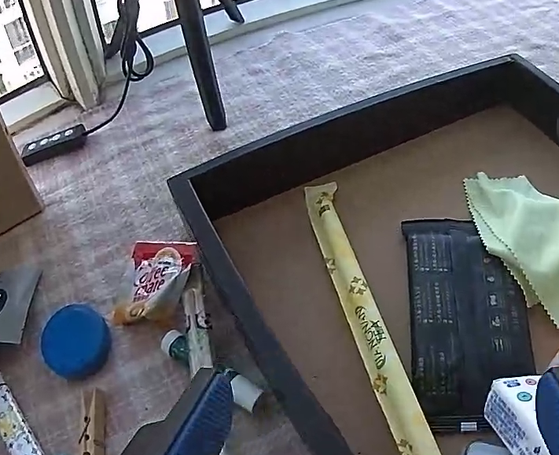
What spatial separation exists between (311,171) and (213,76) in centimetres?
12.2

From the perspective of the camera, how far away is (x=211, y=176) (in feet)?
1.048

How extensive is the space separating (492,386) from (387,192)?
0.170m

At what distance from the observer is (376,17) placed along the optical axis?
1.697 ft

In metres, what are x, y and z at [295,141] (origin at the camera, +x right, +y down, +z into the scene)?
(0.010, -0.059, 0.333)

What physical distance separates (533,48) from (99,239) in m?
0.487

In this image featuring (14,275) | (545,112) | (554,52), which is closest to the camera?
(14,275)

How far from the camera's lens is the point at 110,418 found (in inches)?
10.44

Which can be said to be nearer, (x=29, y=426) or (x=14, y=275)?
(x=29, y=426)

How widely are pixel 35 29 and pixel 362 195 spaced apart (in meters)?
0.358

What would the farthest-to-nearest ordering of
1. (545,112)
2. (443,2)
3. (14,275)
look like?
(443,2) > (545,112) > (14,275)

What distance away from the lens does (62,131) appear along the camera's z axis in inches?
16.42

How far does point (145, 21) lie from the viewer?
48.1cm

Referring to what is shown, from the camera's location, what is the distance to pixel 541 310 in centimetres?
27.3

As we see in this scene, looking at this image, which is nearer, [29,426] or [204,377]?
[204,377]

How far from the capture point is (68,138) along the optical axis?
406 mm

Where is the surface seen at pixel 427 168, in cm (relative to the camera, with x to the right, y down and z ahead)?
(11.3, -4.7, 35.9)

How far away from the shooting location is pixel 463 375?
24.4cm

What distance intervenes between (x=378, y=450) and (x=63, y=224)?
28.6cm

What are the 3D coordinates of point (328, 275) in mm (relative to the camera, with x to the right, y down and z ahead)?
(31, 31, 308)

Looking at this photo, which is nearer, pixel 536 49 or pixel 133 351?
pixel 133 351

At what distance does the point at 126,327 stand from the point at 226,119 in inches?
8.01

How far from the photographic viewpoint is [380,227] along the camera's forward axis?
1.076ft
